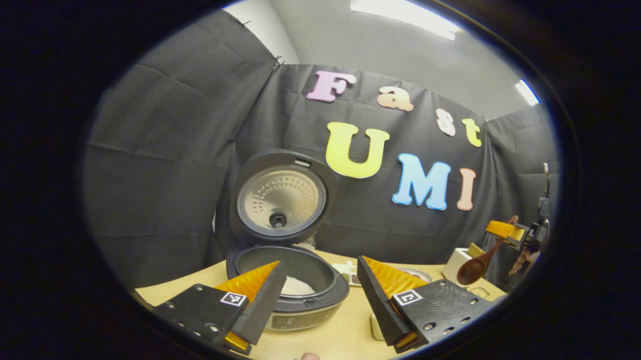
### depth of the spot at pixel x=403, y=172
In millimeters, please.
829 millimeters.

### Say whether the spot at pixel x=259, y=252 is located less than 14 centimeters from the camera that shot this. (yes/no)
No.

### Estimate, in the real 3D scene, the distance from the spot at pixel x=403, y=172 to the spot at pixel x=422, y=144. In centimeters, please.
26.9 centimeters.

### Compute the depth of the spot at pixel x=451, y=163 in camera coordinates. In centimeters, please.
79.7 centimeters.

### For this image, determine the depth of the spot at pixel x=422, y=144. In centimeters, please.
83.2 centimeters.

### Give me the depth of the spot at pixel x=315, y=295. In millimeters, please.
206 millimeters.

